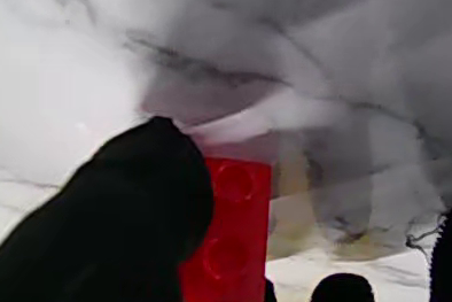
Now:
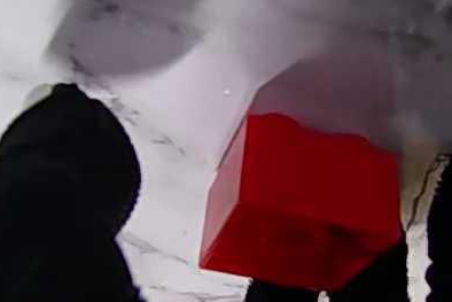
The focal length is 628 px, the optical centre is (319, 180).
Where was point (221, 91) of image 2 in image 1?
out of view
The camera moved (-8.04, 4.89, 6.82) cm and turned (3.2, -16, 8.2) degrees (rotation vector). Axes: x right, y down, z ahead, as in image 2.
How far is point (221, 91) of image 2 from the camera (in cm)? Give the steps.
In image 1: out of view, so can't triangulate
Depth by eye ≈ 11.8 cm
